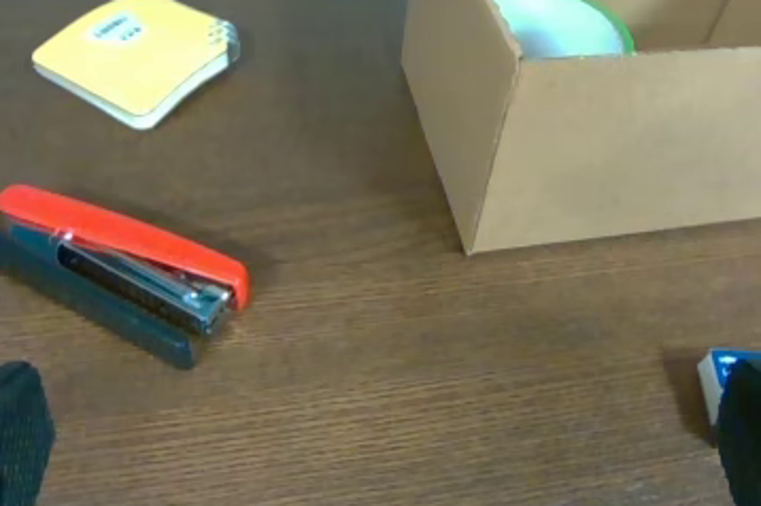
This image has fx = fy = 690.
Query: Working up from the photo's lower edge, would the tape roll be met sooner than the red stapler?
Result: No
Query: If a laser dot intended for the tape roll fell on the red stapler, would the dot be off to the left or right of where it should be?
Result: Left
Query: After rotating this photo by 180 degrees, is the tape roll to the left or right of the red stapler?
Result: Left
